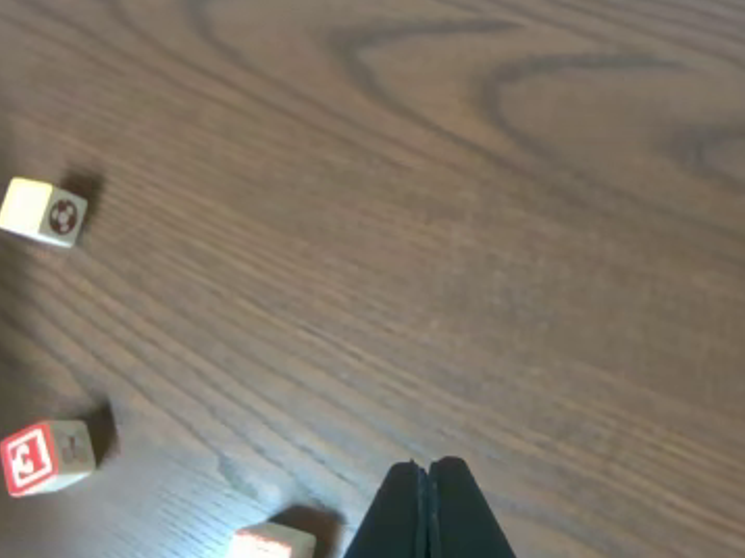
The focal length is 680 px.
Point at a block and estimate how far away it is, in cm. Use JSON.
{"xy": [42, 213], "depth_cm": 37.9}
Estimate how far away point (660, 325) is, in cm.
31.6
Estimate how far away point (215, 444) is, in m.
0.36
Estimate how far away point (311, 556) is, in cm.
32.6
